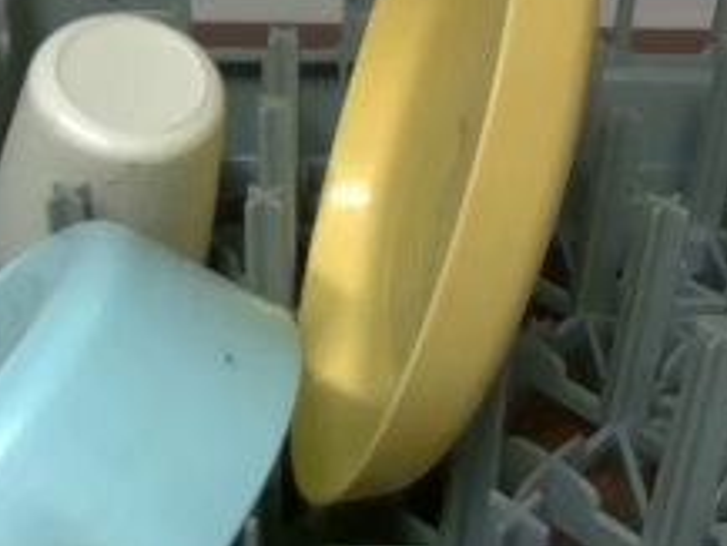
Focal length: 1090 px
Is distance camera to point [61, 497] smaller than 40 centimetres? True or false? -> true
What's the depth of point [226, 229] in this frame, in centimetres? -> 39 centimetres
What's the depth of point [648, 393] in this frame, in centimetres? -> 33 centimetres
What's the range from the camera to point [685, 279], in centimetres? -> 40 centimetres
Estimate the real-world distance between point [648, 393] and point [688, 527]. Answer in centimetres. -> 5 centimetres
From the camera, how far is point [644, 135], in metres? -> 0.44 metres
